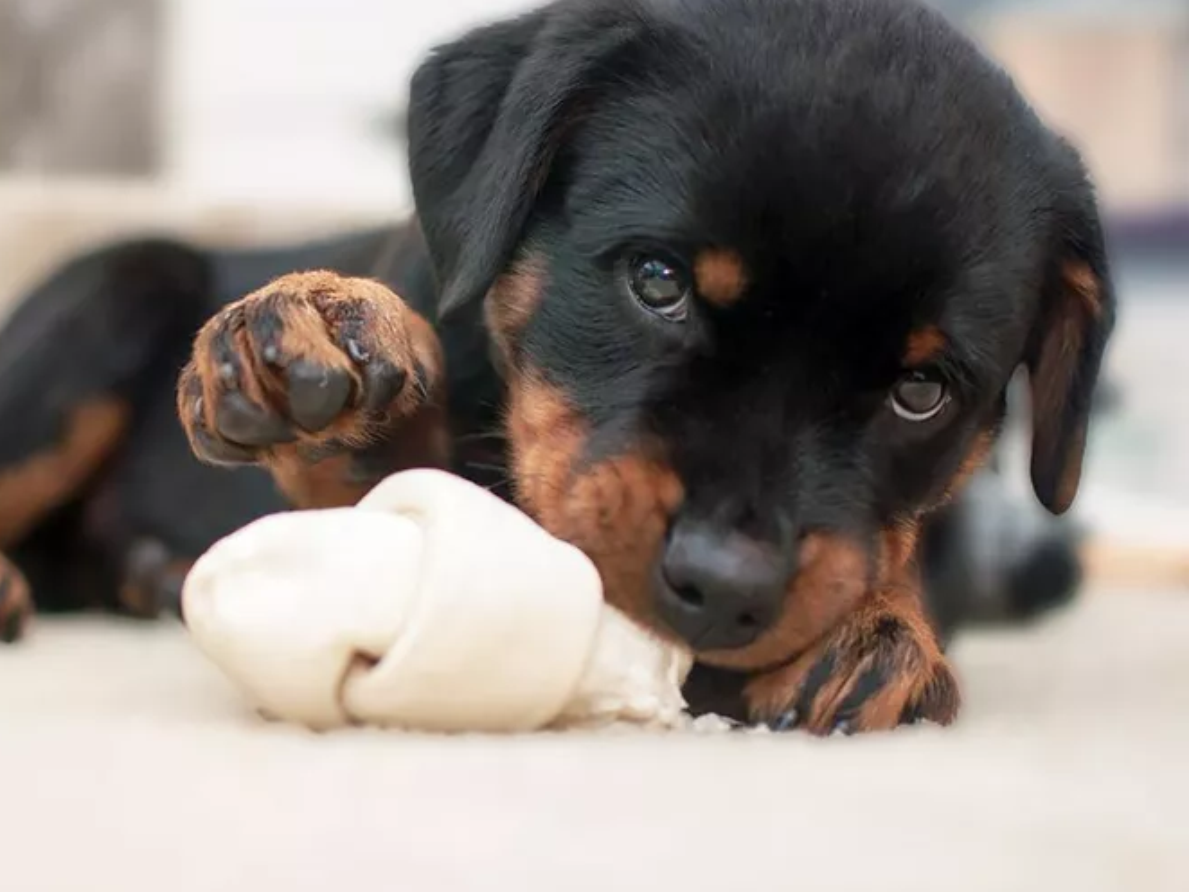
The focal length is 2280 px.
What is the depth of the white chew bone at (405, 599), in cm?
43.0
